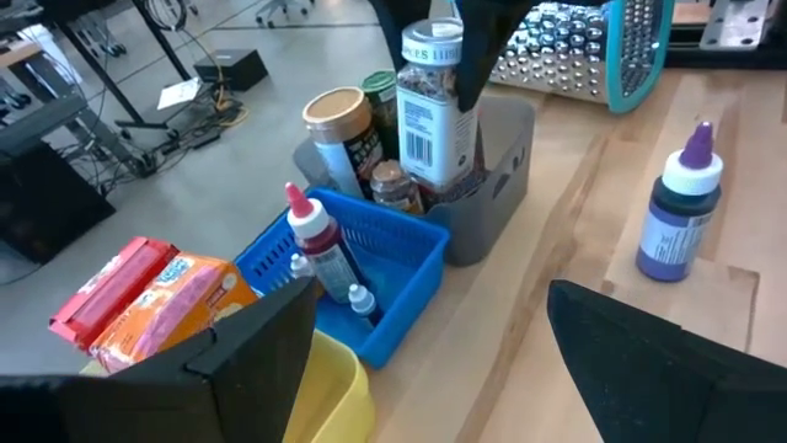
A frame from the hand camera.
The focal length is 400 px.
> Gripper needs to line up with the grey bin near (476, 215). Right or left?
Right.
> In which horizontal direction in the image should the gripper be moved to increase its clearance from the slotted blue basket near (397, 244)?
Right.
